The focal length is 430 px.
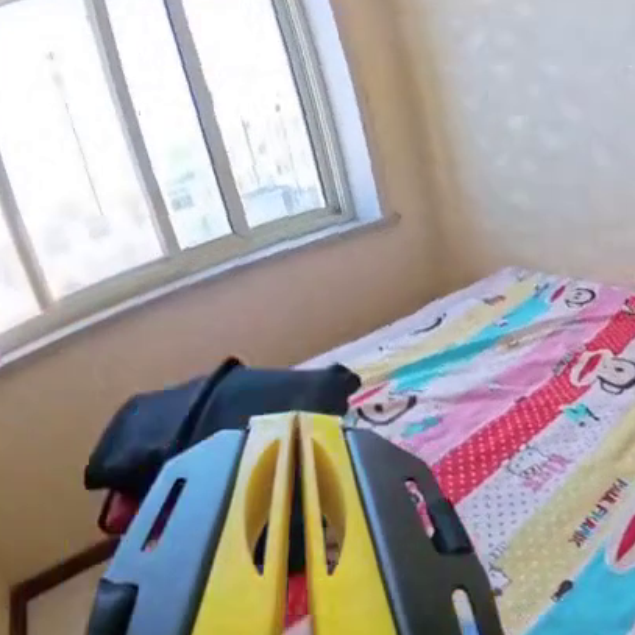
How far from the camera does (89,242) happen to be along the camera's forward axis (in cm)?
152.6

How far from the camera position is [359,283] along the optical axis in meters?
1.912

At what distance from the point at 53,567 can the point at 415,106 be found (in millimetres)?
2566

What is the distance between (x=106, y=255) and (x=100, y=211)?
169 mm

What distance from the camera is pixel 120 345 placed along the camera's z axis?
145.2cm

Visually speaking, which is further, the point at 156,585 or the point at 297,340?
the point at 297,340

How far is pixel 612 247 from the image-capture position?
4.576 ft

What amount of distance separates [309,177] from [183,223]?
63.0cm

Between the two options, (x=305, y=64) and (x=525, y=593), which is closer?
(x=525, y=593)

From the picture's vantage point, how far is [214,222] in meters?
1.788

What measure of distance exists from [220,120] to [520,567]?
1821 mm

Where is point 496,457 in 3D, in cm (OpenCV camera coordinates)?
(34.5, 25.0, 75.9)

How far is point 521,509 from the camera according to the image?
2.056 ft

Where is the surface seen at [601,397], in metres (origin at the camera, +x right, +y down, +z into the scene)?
(0.642, 0.144, 0.862)

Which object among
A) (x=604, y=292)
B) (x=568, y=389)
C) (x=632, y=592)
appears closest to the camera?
(x=632, y=592)

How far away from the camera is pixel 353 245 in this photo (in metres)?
1.871

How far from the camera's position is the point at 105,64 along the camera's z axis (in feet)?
4.754

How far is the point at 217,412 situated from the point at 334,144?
61.80 inches

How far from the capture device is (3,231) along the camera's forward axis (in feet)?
4.382

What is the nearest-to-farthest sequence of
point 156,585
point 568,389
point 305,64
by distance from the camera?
point 156,585
point 568,389
point 305,64

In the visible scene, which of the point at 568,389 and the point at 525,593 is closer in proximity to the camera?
the point at 525,593

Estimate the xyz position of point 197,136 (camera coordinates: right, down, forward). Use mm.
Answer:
(-465, -747, 1691)

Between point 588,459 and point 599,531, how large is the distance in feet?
0.563
